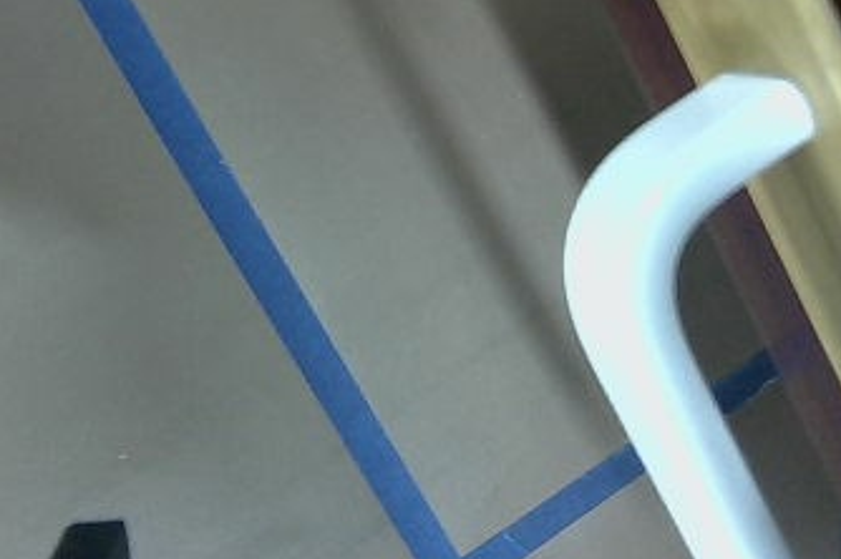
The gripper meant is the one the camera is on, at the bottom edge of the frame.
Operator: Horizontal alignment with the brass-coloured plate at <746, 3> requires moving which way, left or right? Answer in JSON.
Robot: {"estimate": "right"}
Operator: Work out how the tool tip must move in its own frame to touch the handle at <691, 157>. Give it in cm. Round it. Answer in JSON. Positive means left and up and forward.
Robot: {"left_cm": -3, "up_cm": 5, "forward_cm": -1}
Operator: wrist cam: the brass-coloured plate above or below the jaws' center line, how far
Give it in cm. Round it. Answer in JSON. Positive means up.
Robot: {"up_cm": 7}
